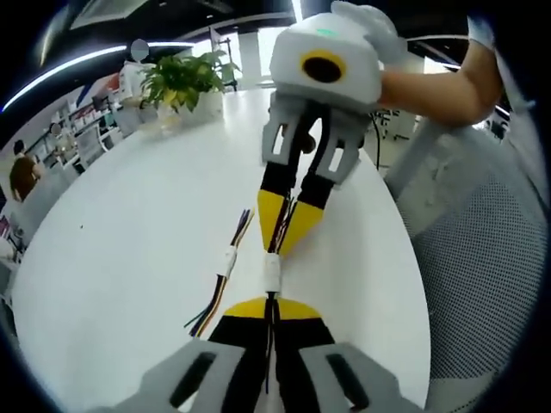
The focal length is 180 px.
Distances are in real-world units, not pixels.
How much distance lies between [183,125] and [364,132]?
2.219 feet

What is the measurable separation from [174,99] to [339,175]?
0.62m

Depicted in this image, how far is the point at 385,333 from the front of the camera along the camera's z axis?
114 mm

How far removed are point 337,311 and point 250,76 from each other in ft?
17.39

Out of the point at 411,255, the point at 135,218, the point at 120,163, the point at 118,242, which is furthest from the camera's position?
the point at 120,163

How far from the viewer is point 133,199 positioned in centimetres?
28.0

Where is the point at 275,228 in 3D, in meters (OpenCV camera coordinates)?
(0.001, 0.011, 0.138)

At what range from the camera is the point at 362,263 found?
17.0cm

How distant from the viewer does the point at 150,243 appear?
20.1 centimetres

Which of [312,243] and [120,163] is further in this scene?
[120,163]

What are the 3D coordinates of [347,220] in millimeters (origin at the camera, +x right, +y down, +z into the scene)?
(93, 8, 214)

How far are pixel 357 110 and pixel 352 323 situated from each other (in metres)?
0.17

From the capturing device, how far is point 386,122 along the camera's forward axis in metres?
2.39

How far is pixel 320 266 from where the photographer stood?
173 mm

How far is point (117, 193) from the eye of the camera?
0.31 meters

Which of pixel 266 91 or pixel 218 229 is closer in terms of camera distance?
pixel 218 229

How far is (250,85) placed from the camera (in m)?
3.97
